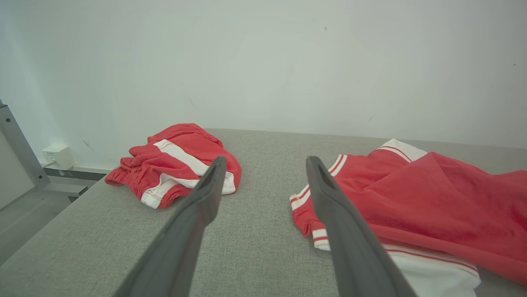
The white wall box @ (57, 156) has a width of 9.6 cm.
